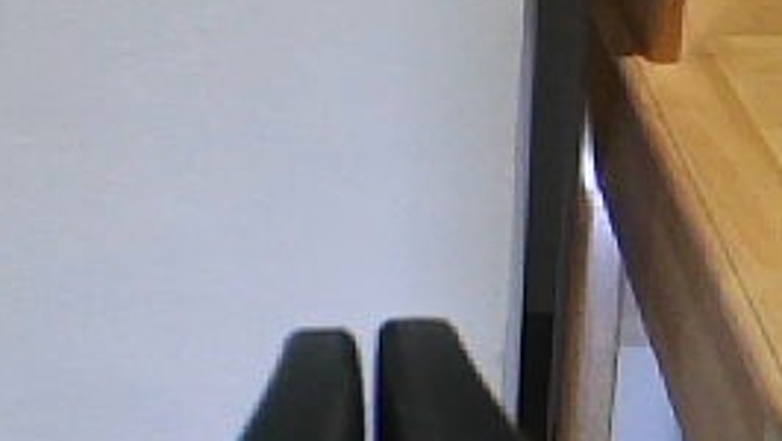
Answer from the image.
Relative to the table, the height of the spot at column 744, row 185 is 0.0 centimetres.
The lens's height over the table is 30.1 centimetres.
